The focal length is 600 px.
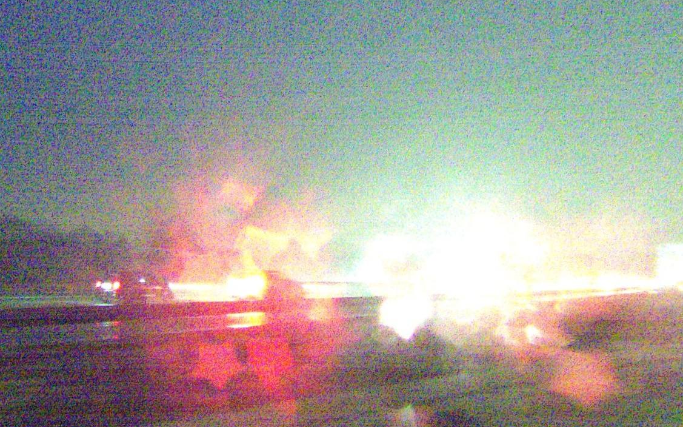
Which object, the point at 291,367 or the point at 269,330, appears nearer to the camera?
the point at 291,367

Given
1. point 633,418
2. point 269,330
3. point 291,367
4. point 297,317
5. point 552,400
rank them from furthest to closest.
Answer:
point 297,317 → point 269,330 → point 291,367 → point 552,400 → point 633,418

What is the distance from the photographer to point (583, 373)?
6.36 m

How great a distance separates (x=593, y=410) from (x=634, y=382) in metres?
2.76

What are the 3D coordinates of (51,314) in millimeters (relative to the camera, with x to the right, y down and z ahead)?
(-5373, 1779, 10414)

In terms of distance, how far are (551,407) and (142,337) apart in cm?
832

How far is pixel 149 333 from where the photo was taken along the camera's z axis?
12.7 meters

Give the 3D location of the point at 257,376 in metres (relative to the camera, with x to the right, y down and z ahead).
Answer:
(-1.21, 2.27, 8.44)

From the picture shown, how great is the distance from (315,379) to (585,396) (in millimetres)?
3467

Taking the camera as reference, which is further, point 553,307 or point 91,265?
point 553,307

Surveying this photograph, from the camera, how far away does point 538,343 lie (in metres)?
13.6

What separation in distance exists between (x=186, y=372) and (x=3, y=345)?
394cm

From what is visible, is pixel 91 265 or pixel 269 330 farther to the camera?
pixel 91 265

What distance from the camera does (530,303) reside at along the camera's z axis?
3172 centimetres

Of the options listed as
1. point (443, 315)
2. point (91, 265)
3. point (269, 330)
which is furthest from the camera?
point (91, 265)

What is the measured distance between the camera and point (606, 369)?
668 centimetres

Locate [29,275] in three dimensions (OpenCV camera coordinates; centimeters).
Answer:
(-1625, 301, 2925)

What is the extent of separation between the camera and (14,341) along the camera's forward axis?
1023cm

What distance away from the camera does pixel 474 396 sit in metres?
5.41

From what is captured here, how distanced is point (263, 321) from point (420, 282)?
50.8 m

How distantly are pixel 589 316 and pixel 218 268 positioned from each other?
1502cm

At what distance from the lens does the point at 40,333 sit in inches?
466

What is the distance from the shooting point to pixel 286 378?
27.4 ft
